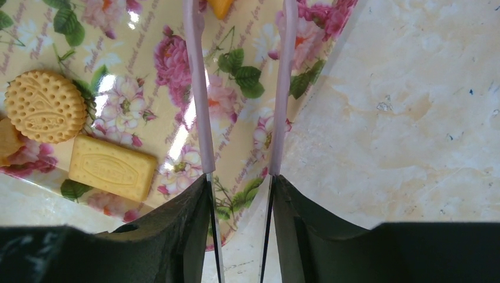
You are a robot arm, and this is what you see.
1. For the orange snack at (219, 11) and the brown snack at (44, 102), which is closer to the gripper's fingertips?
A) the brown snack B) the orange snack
B) the orange snack
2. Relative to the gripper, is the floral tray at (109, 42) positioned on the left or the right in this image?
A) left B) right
A) left
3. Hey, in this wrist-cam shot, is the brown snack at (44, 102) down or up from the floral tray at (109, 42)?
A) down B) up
A) down
